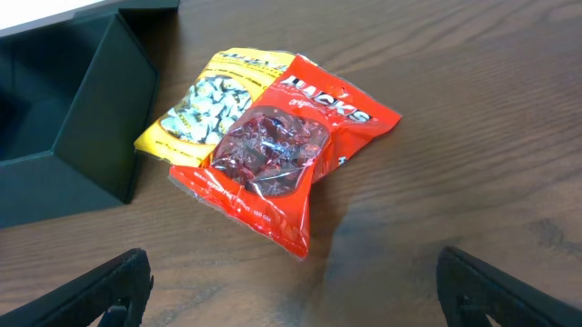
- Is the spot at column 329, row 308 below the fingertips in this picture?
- Yes.
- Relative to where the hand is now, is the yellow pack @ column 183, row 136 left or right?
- Left, as far as I can tell.
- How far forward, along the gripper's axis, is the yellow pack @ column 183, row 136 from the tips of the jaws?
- The yellow pack @ column 183, row 136 is 16.9 centimetres ahead.
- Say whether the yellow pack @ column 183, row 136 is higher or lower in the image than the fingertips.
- The yellow pack @ column 183, row 136 is higher in the image.
